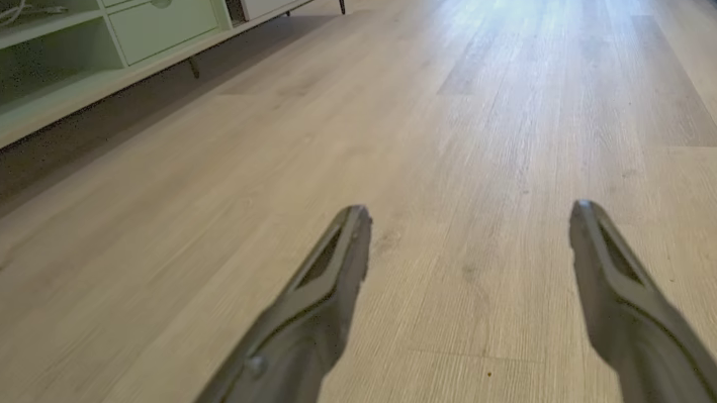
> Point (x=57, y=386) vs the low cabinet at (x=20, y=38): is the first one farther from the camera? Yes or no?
no
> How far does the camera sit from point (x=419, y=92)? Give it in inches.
That's 59.6 in.
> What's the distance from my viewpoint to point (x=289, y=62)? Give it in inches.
Maybe 78.0 in.
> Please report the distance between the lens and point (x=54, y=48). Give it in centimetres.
That's 150.7 cm.
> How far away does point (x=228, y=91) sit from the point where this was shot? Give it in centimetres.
That's 177.3 cm.
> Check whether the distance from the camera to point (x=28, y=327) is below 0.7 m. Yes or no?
no
